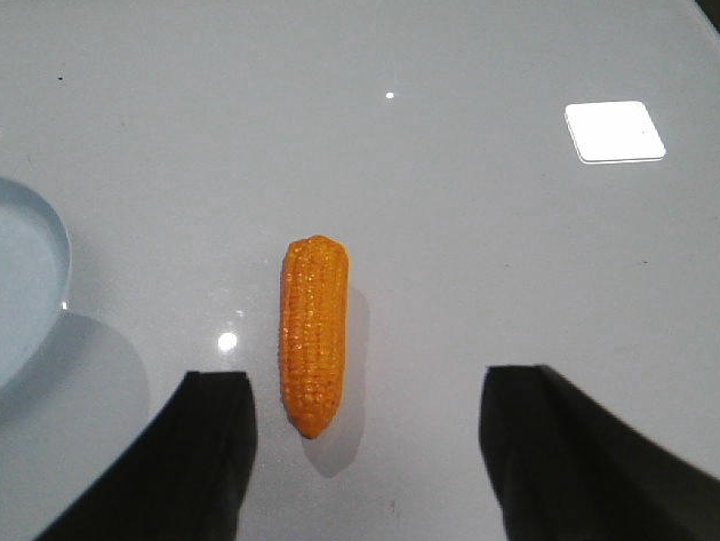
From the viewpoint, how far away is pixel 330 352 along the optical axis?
342 mm

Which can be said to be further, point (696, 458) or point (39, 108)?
point (39, 108)

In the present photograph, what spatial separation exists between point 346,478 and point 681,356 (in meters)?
0.228

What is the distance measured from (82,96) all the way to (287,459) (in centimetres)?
42.0

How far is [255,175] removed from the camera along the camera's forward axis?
0.480 metres

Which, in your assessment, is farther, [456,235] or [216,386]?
[456,235]

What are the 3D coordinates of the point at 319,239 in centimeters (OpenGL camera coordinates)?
(-2.8, 2.1, -38.7)

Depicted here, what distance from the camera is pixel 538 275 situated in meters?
0.410

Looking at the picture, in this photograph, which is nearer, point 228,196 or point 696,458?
point 696,458

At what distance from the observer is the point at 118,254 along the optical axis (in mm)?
436

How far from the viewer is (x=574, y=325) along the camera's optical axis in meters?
0.385

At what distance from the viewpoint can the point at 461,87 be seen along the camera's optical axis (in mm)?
537

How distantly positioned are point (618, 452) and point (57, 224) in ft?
1.524

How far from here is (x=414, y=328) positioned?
1.276 ft

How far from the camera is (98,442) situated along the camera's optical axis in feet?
1.155

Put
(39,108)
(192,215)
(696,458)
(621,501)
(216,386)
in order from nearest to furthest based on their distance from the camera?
1. (621,501)
2. (216,386)
3. (696,458)
4. (192,215)
5. (39,108)

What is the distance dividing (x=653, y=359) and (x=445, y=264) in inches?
5.83

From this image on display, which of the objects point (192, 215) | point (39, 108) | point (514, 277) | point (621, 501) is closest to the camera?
point (621, 501)

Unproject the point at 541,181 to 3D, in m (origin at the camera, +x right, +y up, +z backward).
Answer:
(0.148, 0.073, -0.463)

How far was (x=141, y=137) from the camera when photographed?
0.513 meters

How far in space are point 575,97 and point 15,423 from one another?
51.5 centimetres

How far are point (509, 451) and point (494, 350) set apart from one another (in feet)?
0.944

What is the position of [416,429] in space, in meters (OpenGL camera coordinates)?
(0.035, -0.097, -0.349)
